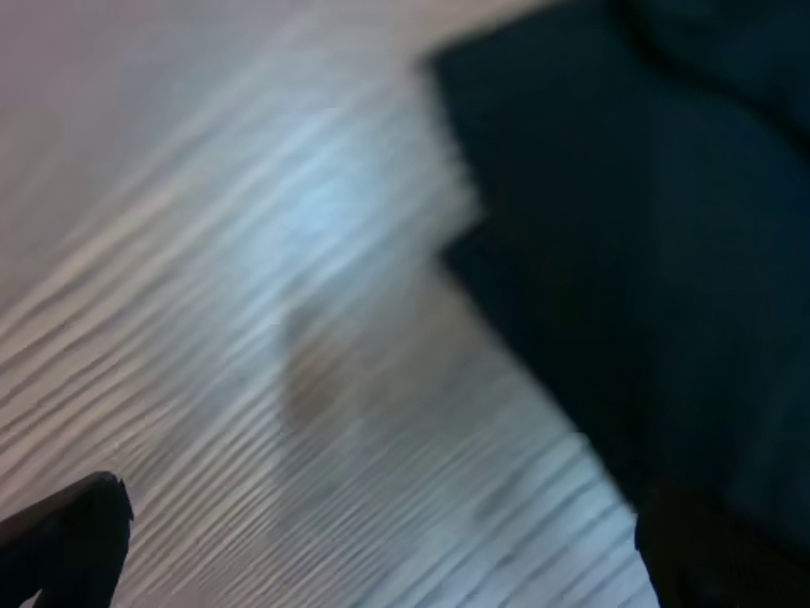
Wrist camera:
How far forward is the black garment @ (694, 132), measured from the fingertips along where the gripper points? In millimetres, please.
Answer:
~112 millimeters
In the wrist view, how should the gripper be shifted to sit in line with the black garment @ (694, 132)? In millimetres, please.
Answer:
right 100 millimeters, up 48 millimeters
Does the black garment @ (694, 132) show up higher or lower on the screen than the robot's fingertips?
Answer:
higher
